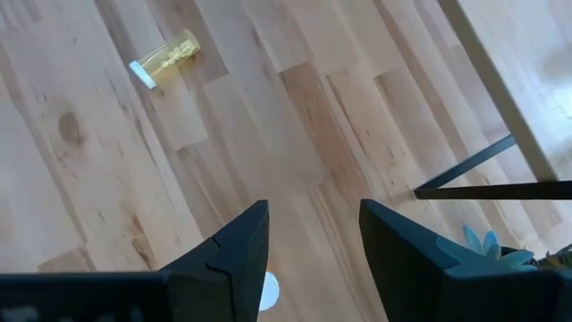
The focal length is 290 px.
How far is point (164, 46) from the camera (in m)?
0.279
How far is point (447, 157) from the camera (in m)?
0.307
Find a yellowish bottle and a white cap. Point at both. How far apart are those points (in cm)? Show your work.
Yellowish bottle: pixel (183, 46), depth ≈ 27.7 cm
White cap: pixel (136, 67), depth ≈ 25.0 cm
Offset in the image plane ≈ 4.3 cm
Depth offset = 27.7 - 25.0 = 2.7 cm
Straight-line distance = √(offset in the image plane² + depth offset²) = √(4.3² + 2.7²) = 5.1 cm
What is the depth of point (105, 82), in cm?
26.7
